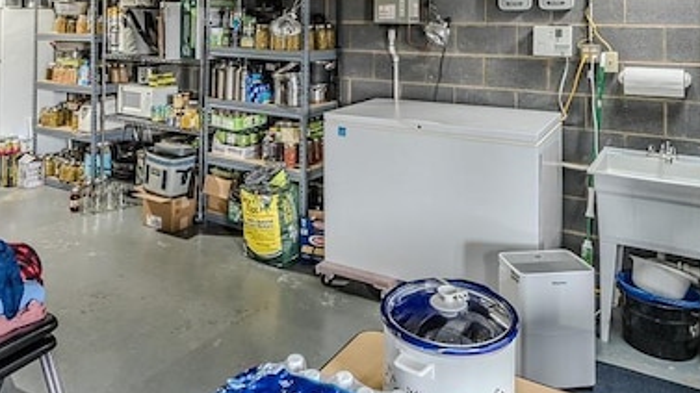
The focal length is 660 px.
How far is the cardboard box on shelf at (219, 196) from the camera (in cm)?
500.8
